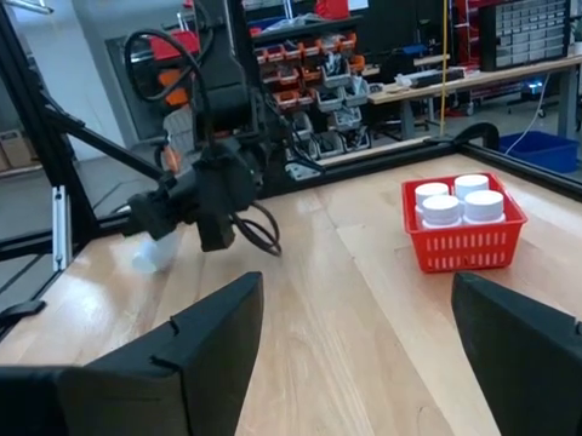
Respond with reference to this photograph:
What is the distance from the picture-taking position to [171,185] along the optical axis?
1.598 ft

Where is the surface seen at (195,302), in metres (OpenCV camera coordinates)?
(-0.109, 0.098, 0.460)

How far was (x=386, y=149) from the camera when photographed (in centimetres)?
82.6

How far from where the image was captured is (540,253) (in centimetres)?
39.0

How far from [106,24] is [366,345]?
5561mm

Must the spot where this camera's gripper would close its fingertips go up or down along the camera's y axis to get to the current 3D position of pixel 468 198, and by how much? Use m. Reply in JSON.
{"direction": "up", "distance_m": 0.040}

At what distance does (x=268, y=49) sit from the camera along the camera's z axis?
218.4 centimetres

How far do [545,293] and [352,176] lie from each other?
0.459 meters

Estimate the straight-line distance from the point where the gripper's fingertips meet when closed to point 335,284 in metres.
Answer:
0.326

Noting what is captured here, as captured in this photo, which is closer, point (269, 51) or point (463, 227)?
point (463, 227)

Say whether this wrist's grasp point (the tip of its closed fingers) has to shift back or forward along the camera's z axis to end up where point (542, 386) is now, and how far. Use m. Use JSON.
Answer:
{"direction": "back", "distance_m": 0.042}

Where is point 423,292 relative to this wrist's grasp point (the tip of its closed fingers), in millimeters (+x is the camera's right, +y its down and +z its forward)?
(114, 55, 270)

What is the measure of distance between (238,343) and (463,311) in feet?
0.183

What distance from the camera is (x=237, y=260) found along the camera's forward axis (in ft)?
1.748

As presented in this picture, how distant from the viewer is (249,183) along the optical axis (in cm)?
41.2

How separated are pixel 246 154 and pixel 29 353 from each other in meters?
0.320

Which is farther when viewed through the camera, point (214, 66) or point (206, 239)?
point (206, 239)

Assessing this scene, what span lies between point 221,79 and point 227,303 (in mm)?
423

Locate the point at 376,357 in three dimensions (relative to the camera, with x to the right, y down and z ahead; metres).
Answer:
(0.070, 0.114, 0.313)

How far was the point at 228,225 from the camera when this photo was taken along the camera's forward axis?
522mm

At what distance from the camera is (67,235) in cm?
67.7

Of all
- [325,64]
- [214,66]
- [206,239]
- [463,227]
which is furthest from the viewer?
[325,64]

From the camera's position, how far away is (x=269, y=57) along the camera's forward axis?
2.163 meters

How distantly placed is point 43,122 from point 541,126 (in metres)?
3.749

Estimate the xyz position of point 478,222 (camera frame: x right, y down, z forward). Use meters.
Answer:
(0.187, 0.004, 0.377)

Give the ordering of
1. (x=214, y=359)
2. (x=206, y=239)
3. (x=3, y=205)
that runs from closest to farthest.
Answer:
(x=214, y=359) < (x=206, y=239) < (x=3, y=205)

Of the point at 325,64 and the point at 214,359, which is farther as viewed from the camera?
the point at 325,64
